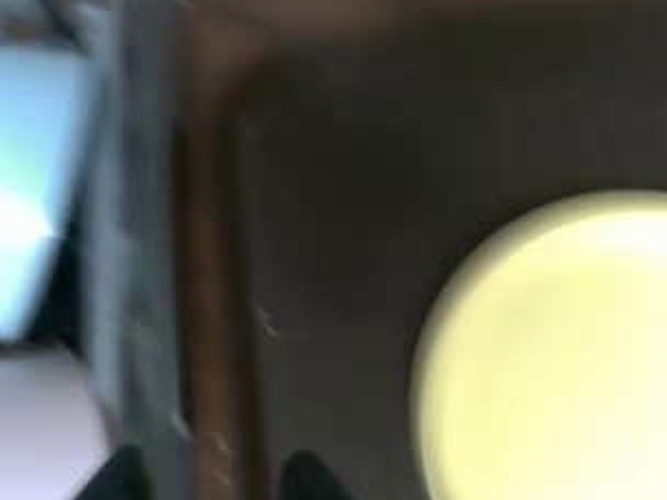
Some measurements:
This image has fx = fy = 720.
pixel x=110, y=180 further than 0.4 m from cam no
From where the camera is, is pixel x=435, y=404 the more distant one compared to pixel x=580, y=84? no
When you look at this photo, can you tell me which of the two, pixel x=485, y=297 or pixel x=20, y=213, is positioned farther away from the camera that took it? pixel x=485, y=297
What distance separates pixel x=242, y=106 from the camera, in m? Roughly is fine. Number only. 0.35
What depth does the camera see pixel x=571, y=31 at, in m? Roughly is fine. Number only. 0.37
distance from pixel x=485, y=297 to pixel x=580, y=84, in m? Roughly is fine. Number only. 0.12
